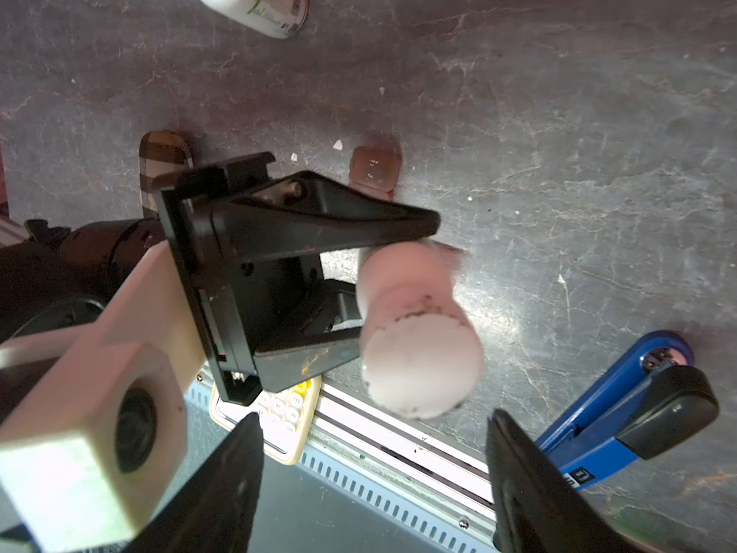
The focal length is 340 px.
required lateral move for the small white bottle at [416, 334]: right
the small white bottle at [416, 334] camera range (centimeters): 8.4
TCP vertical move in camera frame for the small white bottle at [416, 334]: up
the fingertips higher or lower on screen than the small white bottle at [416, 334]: lower
